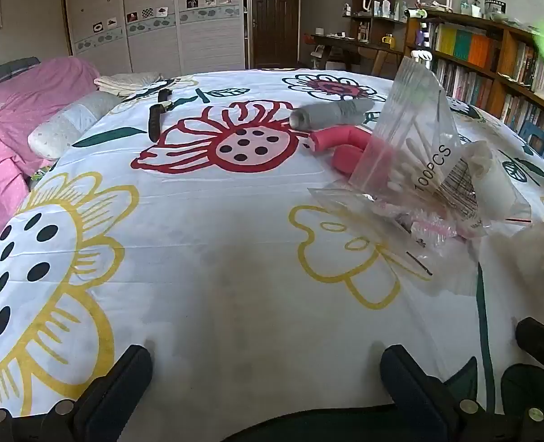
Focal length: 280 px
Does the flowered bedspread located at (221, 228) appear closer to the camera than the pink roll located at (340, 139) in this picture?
yep

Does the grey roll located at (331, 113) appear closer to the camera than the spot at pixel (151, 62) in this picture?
yep

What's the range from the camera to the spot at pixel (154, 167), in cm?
21.2 cm

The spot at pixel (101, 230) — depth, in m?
0.160 m

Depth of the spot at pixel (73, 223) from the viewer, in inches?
6.5 in

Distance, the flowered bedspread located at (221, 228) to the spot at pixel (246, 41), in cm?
354.6 cm

